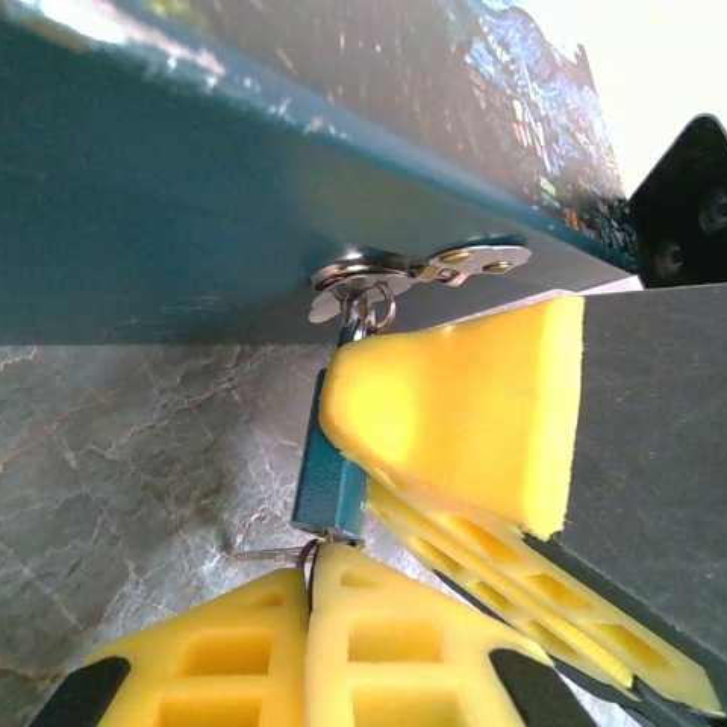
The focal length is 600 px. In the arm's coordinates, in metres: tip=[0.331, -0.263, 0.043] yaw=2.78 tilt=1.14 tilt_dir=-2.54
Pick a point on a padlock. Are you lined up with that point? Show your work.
Padlock: at (329, 485)
Going straight down, the gripper lands at: (310, 585)
Error right in the image ≈ -0.007 m (measured in the arm's xy plane; from this camera angle, the point appears right of the landing spot)
Error up in the image ≈ 0.013 m
Image right, in the arm's axes = (cos(yaw), sin(yaw)) = (cos(2.78), sin(2.78)) = (-0.935, 0.354)
Image up, in the arm's axes = (-sin(yaw), cos(yaw)) = (-0.354, -0.935)
Move = error right × image right + error up × image up = -0.007 × (-0.935, 0.354) + 0.013 × (-0.354, -0.935) = (0.002, -0.015) m
New position = tip + move = (0.331, -0.263) + (0.002, -0.015) = (0.333, -0.278) m
Distance to move = √(0.002² + (-0.015)²) = 0.015 m
Lined up (within 0.02 m)? 0.015 < 0.02, so yes
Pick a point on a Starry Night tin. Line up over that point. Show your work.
Starry Night tin: at (52, 199)
Going straight down, the gripper lands at: (310, 585)
Error right in the image ≈ -0.059 m
Error up in the image ≈ 0.031 m
Image right, in the arm's axes = (cos(yaw), sin(yaw)) = (cos(2.78), sin(2.78)) = (-0.935, 0.354)
Image up, in the arm's axes = (-sin(yaw), cos(yaw)) = (-0.354, -0.935)
Move = error right × image right + error up × image up = -0.059 × (-0.935, 0.354) + 0.031 × (-0.354, -0.935) = (0.044, -0.050) m
New position = tip + move = (0.331, -0.263) + (0.044, -0.050) = (0.375, -0.313) m
Distance to move = √(0.044² + (-0.050)²) = 0.067 m
Lined up already (within 0.02 m)? 0.067 ≥ 0.02, so no
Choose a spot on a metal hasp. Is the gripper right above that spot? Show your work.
Metal hasp: at (418, 271)
Going straight down, the gripper lands at: (310, 585)
Error right in the image ≈ -0.001 m
Error up in the image ≈ 0.048 m
Image right, in the arm's axes = (cos(yaw), sin(yaw)) = (cos(2.78), sin(2.78)) = (-0.935, 0.354)
Image up, in the arm's axes = (-sin(yaw), cos(yaw)) = (-0.354, -0.935)
Move = error right × image right + error up × image up = -0.001 × (-0.935, 0.354) + 0.048 × (-0.354, -0.935) = (-0.016, -0.045) m
New position = tip + move = (0.331, -0.263) + (-0.016, -0.045) = (0.315, -0.308) m
Distance to move = √((-0.016)² + (-0.045)²) = 0.048 m
Lined up (within 0.02 m)? 0.048 ≥ 0.02, so no
